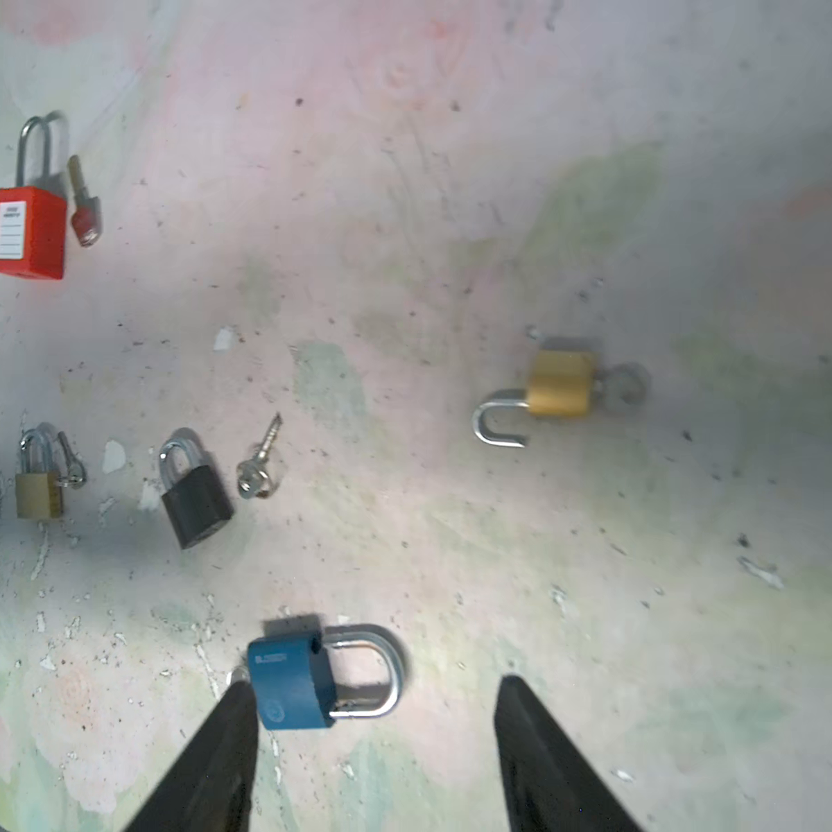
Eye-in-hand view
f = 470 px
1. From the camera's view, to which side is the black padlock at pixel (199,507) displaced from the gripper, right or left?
left
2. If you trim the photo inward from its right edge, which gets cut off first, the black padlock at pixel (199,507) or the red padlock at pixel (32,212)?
the black padlock
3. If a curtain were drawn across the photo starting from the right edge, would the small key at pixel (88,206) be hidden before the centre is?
no
